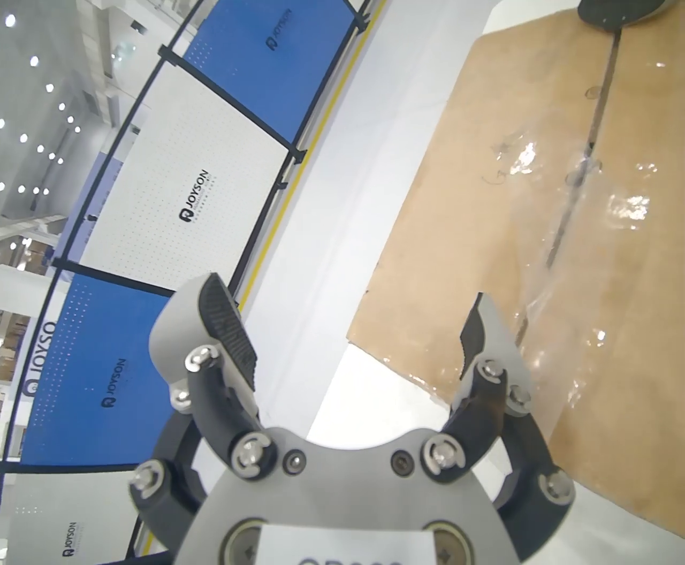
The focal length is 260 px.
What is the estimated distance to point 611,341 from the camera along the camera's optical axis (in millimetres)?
101

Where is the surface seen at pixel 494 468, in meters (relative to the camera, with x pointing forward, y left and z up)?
(0.246, -0.147, -0.187)

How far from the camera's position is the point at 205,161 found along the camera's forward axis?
1.92 meters

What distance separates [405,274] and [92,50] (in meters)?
5.61

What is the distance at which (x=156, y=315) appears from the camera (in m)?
1.90

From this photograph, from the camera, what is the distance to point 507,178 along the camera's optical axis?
0.16m

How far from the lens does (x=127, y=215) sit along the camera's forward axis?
1.66 metres

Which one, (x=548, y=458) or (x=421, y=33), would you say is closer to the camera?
(x=548, y=458)

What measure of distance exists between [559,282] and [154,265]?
2.30 meters

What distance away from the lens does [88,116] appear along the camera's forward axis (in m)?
3.32

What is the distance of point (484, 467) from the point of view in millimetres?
252

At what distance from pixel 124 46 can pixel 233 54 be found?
9.428 ft

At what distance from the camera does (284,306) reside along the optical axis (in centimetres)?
177.1

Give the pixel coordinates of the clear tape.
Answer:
[583,256]

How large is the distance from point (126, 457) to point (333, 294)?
2256 millimetres

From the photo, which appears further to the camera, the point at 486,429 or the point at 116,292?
the point at 116,292

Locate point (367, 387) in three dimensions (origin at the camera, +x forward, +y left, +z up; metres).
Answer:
(0.373, -0.029, -0.153)

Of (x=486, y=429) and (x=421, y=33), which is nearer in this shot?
(x=486, y=429)
